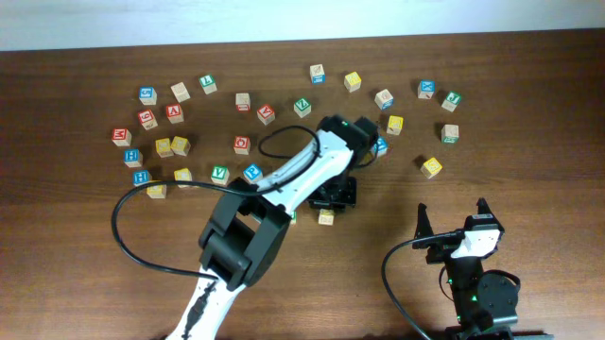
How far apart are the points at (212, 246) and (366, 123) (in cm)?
35.9
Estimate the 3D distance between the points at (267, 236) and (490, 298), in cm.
32.5
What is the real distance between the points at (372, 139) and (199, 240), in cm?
37.1
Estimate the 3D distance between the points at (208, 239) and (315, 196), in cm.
29.6
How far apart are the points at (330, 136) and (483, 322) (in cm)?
34.7
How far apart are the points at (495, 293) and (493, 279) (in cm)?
2.0
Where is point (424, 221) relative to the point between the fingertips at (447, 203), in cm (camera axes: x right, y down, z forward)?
-5.3, 2.7, -4.2
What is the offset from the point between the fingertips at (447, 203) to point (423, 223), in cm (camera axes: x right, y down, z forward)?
-5.7, 3.0, -4.5
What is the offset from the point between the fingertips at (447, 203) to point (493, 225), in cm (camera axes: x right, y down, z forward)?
6.0, 3.2, -5.2
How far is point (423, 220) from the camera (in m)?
0.73
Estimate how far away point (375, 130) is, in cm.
78.8
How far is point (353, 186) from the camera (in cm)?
83.6
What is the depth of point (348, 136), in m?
0.66
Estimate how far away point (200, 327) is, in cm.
62.2
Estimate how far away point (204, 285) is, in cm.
59.4
